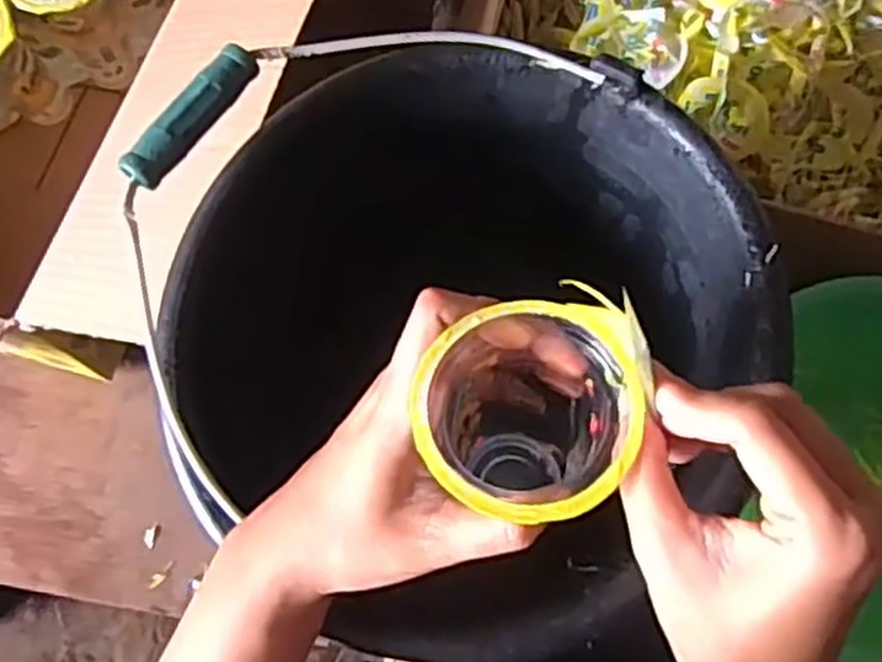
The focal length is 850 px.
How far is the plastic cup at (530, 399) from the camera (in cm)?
33.0
